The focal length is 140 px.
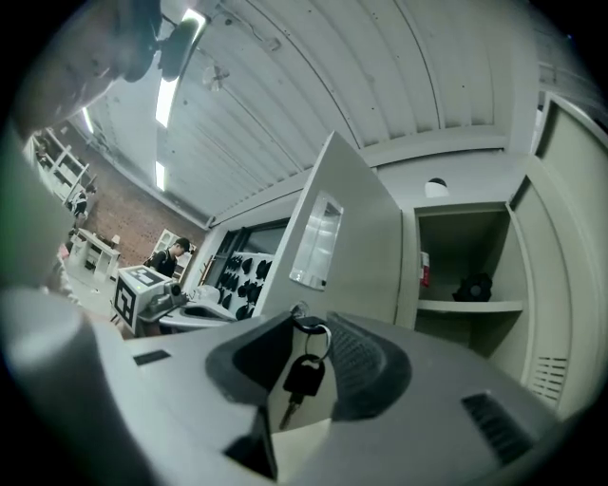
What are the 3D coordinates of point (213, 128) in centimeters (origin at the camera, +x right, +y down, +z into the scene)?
(-113.2, -134.3, 125.7)

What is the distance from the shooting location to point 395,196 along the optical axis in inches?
34.82

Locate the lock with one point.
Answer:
(295,311)

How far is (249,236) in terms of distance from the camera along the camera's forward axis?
285.8cm

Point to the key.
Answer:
(304, 378)

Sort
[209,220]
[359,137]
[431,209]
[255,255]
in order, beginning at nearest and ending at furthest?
[431,209] < [359,137] < [255,255] < [209,220]

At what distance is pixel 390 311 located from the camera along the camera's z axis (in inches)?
8.87

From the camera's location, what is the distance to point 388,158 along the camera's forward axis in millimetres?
993

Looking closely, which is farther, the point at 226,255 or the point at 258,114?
the point at 226,255

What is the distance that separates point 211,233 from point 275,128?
363.9 cm

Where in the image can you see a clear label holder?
[315, 240]

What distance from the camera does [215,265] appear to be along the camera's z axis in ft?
10.042

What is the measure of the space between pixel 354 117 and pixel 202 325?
146.1 cm

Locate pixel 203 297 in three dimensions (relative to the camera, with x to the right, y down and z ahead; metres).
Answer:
(-1.114, 0.599, 1.273)

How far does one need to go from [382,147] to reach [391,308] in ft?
4.241

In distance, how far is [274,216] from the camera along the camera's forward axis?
2.186 metres

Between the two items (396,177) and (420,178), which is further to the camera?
(396,177)

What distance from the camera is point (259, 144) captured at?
1.402 meters

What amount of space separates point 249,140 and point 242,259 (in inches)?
73.30

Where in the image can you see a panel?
[551,380]

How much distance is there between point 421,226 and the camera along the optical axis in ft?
1.103
